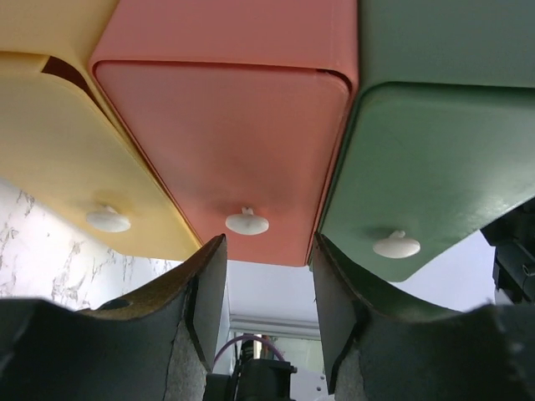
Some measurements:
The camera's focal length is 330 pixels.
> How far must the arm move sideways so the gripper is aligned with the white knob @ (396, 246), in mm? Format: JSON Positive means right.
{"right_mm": 58}
